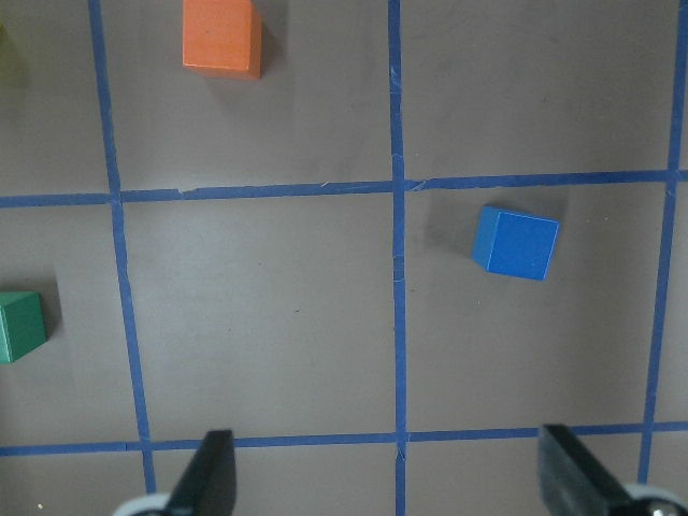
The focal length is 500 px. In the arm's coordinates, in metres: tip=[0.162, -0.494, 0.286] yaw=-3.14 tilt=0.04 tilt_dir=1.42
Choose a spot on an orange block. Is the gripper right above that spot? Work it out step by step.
Orange block: pixel (220, 27)
Where the gripper would land: (362, 278)
Gap right in the picture ≈ -0.103 m
Gap up in the picture ≈ 0.198 m
Picture right, in the arm's axes = (cos(yaw), sin(yaw)) = (cos(-3.14), sin(-3.14)) = (-1.000, -0.002)
Picture up, in the arm's axes = (-sin(yaw), cos(yaw)) = (0.002, -1.000)
Move = gap right × picture right + gap up × picture up = -0.103 × (-1.000, -0.002) + 0.198 × (0.002, -1.000) = (0.103, -0.198) m
New position = tip + move = (0.162, -0.494) + (0.103, -0.198) = (0.265, -0.692) m
Length of the move = √(0.103² + (-0.198)²) = 0.223 m
Lined up (within 0.02 m)? 0.223 ≥ 0.02, so no
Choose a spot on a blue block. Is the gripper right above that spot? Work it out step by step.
Blue block: pixel (514, 242)
Where the gripper would land: (362, 278)
Gap right in the picture ≈ 0.118 m
Gap up in the picture ≈ 0.037 m
Picture right, in the arm's axes = (cos(yaw), sin(yaw)) = (cos(-3.14), sin(-3.14)) = (-1.000, -0.002)
Picture up, in the arm's axes = (-sin(yaw), cos(yaw)) = (0.002, -1.000)
Move = gap right × picture right + gap up × picture up = 0.118 × (-1.000, -0.002) + 0.037 × (0.002, -1.000) = (-0.118, -0.037) m
New position = tip + move = (0.162, -0.494) + (-0.118, -0.037) = (0.044, -0.531) m
Length of the move = √((-0.118)² + (-0.037)²) = 0.124 m
Lined up (within 0.02 m)? 0.124 ≥ 0.02, so no
